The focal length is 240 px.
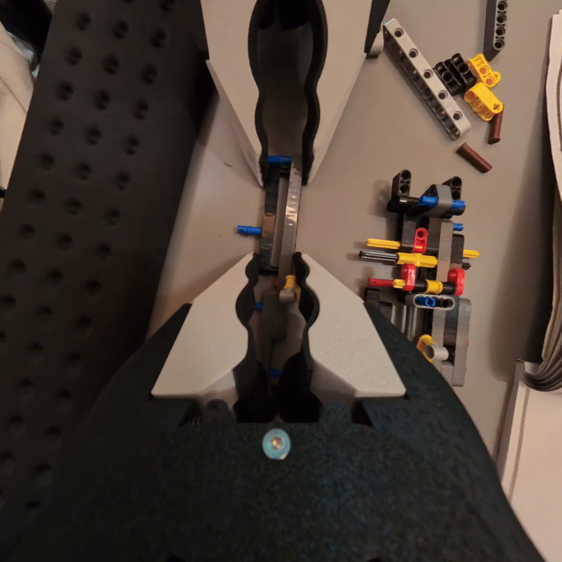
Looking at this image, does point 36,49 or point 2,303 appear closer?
point 2,303

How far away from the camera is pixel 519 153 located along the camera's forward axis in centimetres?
15.3

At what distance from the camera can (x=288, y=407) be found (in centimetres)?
15.1

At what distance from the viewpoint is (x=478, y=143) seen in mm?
154

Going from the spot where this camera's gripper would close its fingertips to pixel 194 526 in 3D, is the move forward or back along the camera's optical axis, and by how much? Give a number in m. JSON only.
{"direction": "back", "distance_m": 0.113}

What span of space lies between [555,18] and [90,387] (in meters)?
0.370

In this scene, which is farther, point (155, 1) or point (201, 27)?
point (155, 1)

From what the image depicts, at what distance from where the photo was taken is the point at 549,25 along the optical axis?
0.154 metres

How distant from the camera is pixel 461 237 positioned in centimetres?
14.7

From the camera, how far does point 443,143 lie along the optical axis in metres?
0.155

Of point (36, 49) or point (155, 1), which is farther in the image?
point (36, 49)

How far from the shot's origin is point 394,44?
0.498ft

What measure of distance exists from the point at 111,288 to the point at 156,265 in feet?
0.090

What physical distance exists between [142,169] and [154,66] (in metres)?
0.061

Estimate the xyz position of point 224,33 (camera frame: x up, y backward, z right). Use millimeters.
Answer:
(104, -99, -24)

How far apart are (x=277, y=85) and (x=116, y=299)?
0.562 ft

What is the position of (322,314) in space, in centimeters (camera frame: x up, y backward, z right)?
(-1.3, -8.9, 1.6)

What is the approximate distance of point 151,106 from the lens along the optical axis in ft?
0.454

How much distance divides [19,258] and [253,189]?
0.145 metres

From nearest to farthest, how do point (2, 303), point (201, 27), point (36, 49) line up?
point (201, 27) → point (2, 303) → point (36, 49)

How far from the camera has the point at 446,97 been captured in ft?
0.486

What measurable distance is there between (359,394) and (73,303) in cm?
16.1

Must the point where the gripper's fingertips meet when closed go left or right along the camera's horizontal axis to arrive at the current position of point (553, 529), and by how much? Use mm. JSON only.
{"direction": "right", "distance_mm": 167}

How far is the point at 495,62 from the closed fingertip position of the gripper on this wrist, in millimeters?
191

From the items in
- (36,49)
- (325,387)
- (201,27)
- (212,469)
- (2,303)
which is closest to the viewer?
(212,469)

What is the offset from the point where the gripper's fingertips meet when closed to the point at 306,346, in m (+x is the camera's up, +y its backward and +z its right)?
(-0.036, 0.076, 0.009)

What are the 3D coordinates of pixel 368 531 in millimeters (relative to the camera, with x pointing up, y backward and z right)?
(-41, -39, 14)
